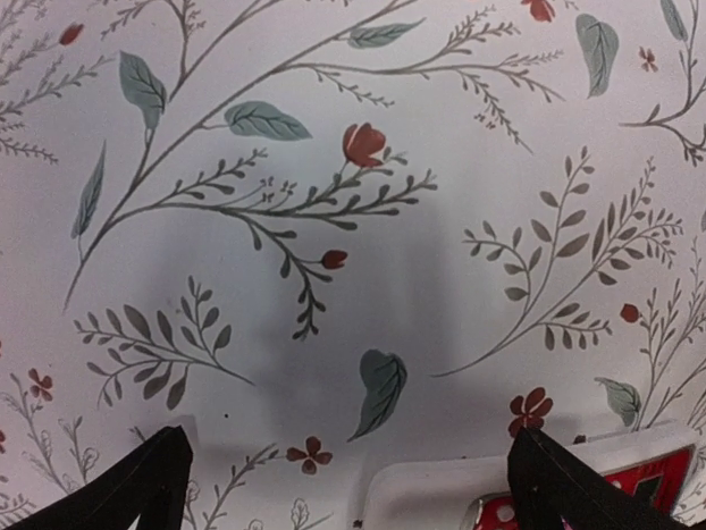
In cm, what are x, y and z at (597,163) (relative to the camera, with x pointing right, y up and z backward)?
(7.6, 3.1, -10.1)

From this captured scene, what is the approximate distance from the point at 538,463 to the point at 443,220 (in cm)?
6.7

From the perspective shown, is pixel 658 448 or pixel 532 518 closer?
pixel 532 518

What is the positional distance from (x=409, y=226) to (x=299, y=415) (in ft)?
0.197

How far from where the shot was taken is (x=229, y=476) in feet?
0.335

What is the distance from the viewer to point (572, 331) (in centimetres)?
10.5

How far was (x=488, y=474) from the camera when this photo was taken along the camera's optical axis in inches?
4.24

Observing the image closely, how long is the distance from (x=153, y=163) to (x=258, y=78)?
0.120ft

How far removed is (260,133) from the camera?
0.095 meters

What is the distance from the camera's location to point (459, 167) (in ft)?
0.324

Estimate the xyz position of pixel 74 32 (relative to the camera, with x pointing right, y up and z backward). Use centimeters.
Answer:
(-9.1, 7.5, -8.7)

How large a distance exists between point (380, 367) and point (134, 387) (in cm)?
7.3

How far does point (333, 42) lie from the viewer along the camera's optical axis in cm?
9.4

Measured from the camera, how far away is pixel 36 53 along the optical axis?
0.283 feet

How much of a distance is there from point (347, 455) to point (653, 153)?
0.141 metres

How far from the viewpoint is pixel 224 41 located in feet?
0.300

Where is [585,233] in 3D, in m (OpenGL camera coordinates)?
(0.070, 0.009, -0.103)

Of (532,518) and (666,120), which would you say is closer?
(532,518)

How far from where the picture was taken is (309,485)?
0.104m

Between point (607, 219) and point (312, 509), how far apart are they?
0.129 meters

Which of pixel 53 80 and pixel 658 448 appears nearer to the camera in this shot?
pixel 53 80
